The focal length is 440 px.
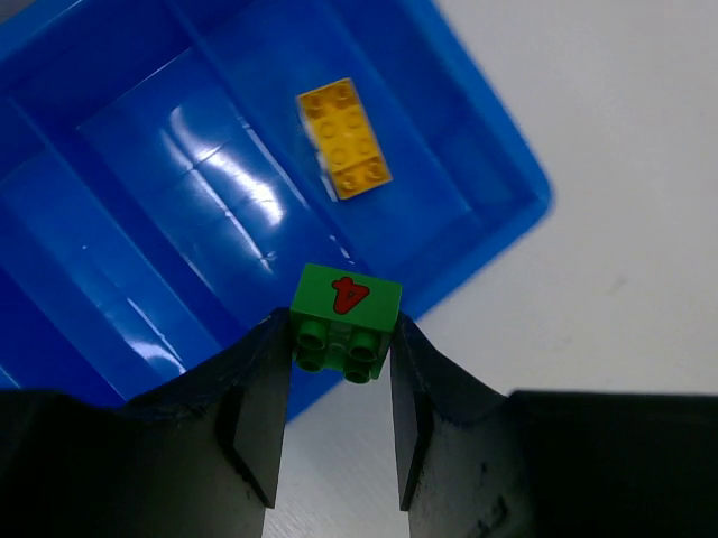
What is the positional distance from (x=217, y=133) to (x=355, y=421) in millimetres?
199

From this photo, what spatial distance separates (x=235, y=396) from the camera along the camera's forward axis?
3.09 inches

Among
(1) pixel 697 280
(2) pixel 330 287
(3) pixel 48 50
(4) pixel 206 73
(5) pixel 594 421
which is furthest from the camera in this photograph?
(1) pixel 697 280

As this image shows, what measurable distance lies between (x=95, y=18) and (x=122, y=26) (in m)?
0.016

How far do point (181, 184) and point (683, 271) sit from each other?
349 millimetres

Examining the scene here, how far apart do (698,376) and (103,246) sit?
16.45 inches

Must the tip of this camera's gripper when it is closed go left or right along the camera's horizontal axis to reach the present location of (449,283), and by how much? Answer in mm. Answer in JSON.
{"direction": "right", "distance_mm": 48}

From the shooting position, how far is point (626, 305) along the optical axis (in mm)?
311

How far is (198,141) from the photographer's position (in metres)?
0.258

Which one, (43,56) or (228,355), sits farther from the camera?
(43,56)

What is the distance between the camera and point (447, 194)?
0.925 ft

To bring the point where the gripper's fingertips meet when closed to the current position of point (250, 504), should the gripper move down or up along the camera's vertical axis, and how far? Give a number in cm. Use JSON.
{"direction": "down", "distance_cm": 3.1}

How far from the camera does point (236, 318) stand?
0.269 meters

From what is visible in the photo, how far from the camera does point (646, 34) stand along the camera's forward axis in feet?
0.981

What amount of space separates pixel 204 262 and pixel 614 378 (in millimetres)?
292

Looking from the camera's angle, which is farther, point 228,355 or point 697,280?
point 697,280

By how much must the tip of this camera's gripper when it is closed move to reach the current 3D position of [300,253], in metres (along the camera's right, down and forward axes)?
(-0.030, -0.028, 0.122)

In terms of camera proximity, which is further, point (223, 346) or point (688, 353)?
point (688, 353)

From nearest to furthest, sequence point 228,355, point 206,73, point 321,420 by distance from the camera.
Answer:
point 228,355 → point 206,73 → point 321,420

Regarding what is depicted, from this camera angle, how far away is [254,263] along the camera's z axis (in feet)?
0.880

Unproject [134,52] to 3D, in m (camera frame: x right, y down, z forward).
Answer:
(-0.114, -0.112, 0.220)

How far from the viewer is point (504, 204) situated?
0.236 meters

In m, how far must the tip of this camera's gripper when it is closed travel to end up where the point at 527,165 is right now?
0.123

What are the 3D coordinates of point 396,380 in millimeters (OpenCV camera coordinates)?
(10, 29, 119)

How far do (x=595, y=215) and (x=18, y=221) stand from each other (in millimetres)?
361

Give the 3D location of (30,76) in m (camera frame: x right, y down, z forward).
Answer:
(-0.140, -0.084, 0.187)

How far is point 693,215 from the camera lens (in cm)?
31.4
